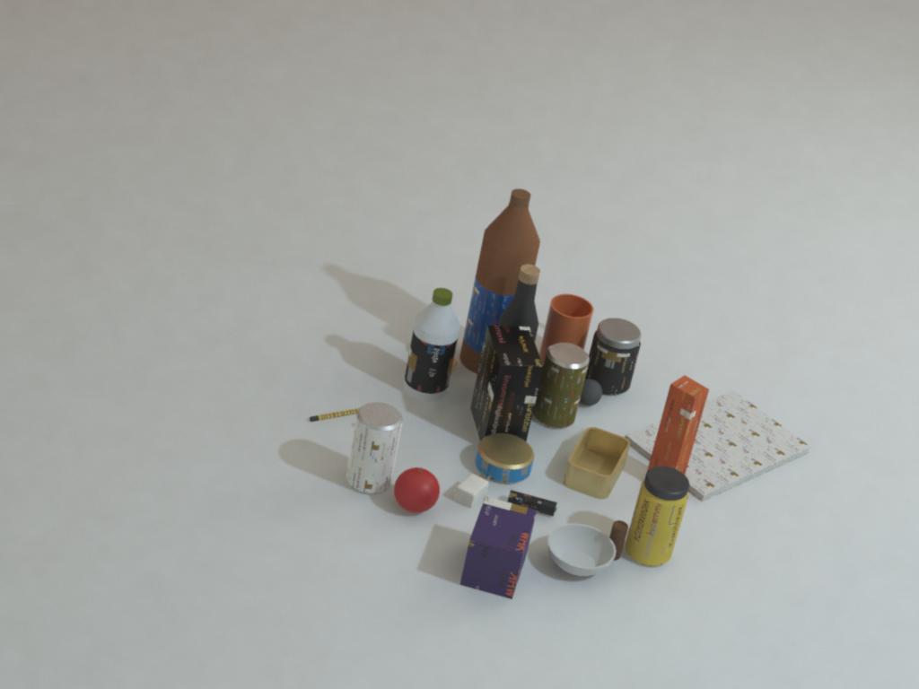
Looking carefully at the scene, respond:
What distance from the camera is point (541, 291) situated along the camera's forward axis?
11.409ft

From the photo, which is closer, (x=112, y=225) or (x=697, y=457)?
(x=697, y=457)

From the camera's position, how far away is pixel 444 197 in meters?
3.686

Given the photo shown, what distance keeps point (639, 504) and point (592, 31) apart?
1.747 metres

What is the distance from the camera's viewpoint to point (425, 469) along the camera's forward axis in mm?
2922

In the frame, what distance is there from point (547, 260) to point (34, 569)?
47.44 inches

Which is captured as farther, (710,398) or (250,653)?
(710,398)

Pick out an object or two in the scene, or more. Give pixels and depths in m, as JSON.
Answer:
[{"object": "tray", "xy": [596, 463], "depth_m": 3.091}, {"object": "jar", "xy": [657, 516], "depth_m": 2.858}]

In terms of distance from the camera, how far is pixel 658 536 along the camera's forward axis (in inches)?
113.27

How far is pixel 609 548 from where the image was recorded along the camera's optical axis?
288.9 centimetres

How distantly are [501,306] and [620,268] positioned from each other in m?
0.474

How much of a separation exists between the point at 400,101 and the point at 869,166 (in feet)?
3.081

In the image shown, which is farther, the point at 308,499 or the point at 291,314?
the point at 291,314

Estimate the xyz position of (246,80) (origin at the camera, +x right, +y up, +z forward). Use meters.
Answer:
(-0.410, 0.508, 3.936)

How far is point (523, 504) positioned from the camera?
2965mm

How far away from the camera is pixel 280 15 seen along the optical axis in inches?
165.11

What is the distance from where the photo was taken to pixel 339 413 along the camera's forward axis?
3.083 meters

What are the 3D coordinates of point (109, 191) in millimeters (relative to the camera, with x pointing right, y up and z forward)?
(-600, 263, 3517)
